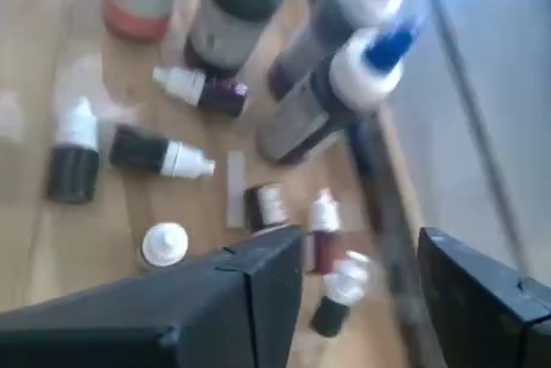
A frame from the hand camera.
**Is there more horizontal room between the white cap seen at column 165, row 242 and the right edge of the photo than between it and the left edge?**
yes

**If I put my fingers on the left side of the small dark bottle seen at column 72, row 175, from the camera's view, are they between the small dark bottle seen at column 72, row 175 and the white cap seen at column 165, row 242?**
no

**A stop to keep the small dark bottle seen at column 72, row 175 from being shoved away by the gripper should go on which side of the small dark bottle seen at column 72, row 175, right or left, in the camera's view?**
left

